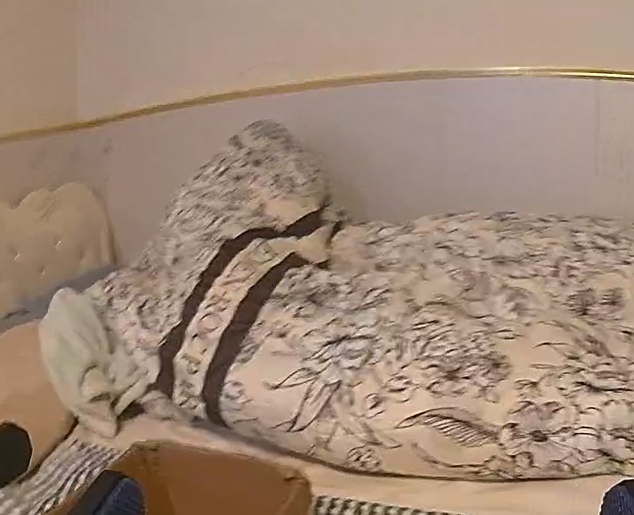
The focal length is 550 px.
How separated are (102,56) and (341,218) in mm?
1190

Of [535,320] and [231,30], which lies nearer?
[535,320]

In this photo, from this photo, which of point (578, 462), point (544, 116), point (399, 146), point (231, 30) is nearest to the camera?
point (578, 462)

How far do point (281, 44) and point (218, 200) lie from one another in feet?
2.082

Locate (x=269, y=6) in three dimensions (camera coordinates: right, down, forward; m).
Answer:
(-0.152, -0.735, 1.491)

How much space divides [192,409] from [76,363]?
279 millimetres

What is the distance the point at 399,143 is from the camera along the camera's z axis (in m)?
1.409

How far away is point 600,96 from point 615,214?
0.291 m

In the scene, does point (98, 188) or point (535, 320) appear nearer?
point (535, 320)

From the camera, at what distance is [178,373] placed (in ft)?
2.661

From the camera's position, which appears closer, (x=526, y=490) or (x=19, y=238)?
(x=526, y=490)

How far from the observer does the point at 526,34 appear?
120.1cm

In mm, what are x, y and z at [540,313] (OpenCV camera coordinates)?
(350, 83, 809)

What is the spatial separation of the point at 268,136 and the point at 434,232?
519mm

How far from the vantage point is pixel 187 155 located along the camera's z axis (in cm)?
172.5

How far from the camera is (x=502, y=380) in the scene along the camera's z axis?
0.689 m

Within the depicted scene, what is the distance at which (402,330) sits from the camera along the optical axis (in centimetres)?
77.0

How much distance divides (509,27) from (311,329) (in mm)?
931

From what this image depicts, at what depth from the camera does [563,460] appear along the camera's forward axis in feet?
2.033

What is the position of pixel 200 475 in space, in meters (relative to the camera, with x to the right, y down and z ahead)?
(-0.136, 0.241, 0.576)

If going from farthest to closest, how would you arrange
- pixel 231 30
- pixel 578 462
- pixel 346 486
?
1. pixel 231 30
2. pixel 346 486
3. pixel 578 462

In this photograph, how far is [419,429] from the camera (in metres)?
0.681

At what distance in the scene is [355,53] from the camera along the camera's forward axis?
141.0 cm
